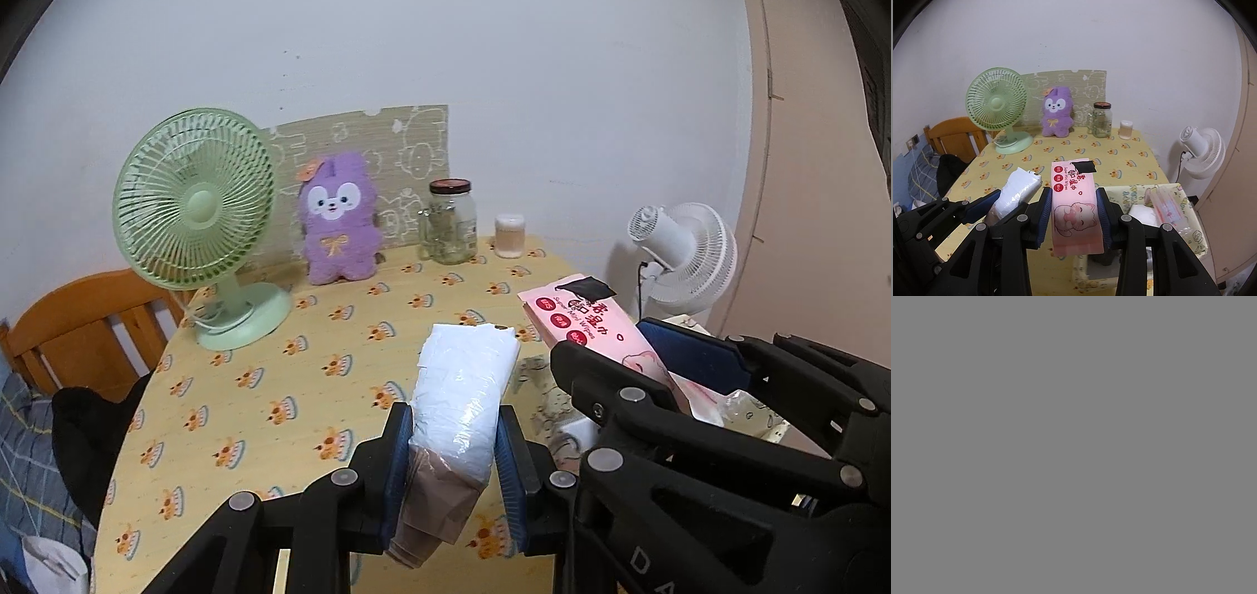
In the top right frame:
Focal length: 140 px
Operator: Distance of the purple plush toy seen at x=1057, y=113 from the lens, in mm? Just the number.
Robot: 551
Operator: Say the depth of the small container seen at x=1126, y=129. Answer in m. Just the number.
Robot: 0.546
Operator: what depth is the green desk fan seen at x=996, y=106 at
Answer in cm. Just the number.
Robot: 36.3
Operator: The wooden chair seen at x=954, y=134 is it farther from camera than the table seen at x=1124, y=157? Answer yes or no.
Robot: yes
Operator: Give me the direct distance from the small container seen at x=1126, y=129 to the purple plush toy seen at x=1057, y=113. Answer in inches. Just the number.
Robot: 11.5
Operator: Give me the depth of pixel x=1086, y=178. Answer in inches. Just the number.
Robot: 5.0
